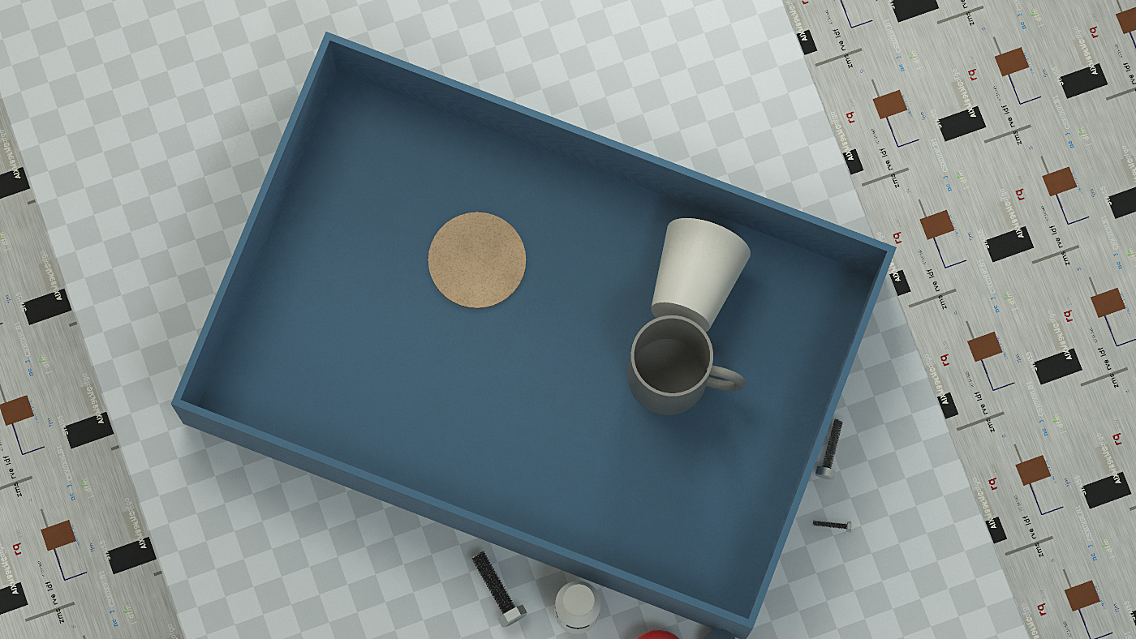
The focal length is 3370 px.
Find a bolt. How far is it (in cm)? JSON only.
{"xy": [498, 591], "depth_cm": 332.1}
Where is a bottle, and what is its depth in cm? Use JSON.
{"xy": [577, 607], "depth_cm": 322.9}
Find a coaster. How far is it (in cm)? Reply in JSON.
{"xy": [477, 260], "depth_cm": 339.6}
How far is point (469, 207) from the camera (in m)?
3.410
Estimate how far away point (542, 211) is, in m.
3.411
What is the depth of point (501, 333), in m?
3.386
